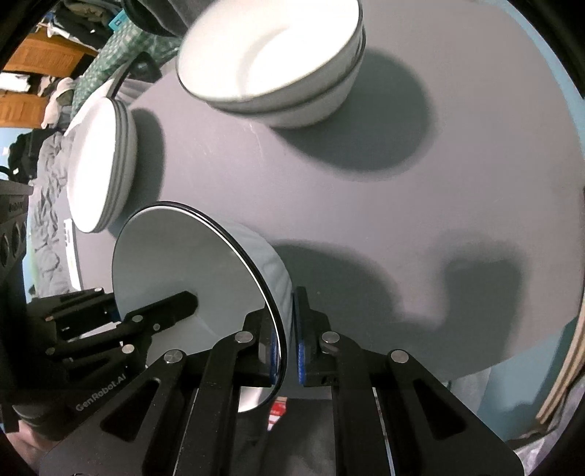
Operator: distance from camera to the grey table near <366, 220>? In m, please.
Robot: 0.163 m
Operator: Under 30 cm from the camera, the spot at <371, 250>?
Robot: yes
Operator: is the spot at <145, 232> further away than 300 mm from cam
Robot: no
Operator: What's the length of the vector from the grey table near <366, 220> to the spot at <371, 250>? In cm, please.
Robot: 2.4 cm
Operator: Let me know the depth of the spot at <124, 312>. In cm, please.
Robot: 12.9 cm
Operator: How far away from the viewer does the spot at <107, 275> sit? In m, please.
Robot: 0.295 m
